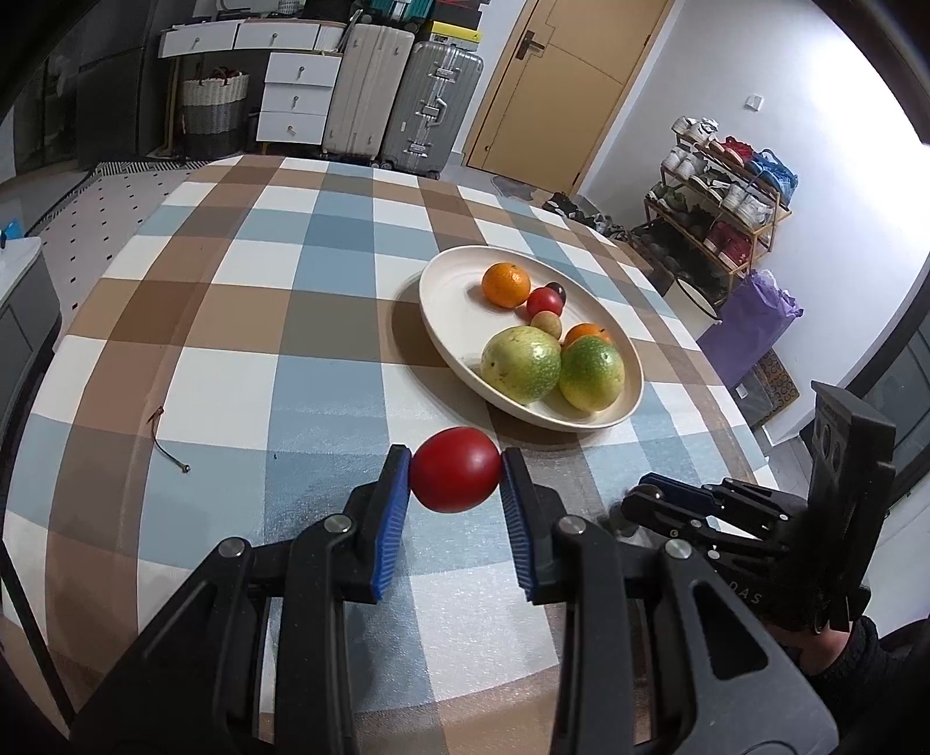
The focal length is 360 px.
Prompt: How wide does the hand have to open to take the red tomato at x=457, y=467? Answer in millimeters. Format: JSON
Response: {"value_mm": 32}

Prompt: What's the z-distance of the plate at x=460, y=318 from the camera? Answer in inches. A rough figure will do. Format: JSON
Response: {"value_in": 11}

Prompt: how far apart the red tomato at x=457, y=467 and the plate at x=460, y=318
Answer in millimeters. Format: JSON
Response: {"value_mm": 177}

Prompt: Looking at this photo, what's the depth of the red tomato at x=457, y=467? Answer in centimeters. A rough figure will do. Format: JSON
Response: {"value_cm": 11}

